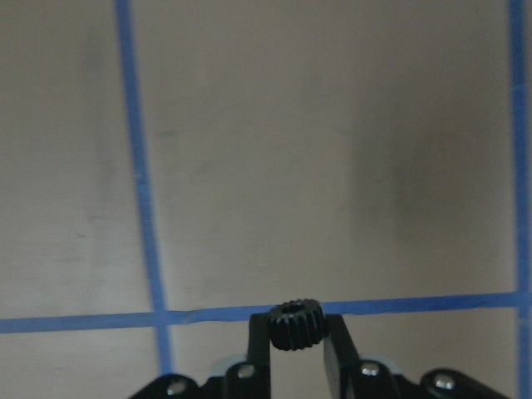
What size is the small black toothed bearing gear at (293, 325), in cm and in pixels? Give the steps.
True size: about 2.2 cm
Endpoints: (269, 330), (324, 319)
Apparent size = sqrt((324 - 269)^2 + (330 - 319)^2) = 56 px
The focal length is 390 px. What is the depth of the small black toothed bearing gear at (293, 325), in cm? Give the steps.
Distance = focal length * true size / apparent size = 390 * 2.2 / 56 = 15.3 cm
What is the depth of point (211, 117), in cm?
24.3
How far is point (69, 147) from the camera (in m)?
0.246
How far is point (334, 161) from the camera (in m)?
0.245
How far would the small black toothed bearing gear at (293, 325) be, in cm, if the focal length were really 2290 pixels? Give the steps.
Distance = focal length * true size / apparent size = 2290 * 2.2 / 56 = 90.0 cm
